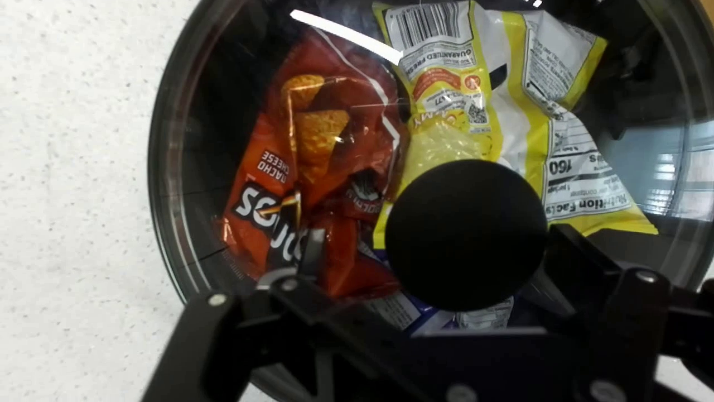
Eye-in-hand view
Question: I need to know which is nearer the camera, the black lid knob at (466,234) or pixel (22,56).
Answer: black lid knob at (466,234)

Question: Which one is more in the foreground, the yellow snack bag at (513,128) or pixel (174,271)?
Answer: yellow snack bag at (513,128)

Question: Pixel (288,126) is how far from the camera (m)? Number only.
Answer: 0.196

Question: Compute the depth of pixel (130,108) in camera coordinates. (Unit: m) Number only.
Answer: 0.252

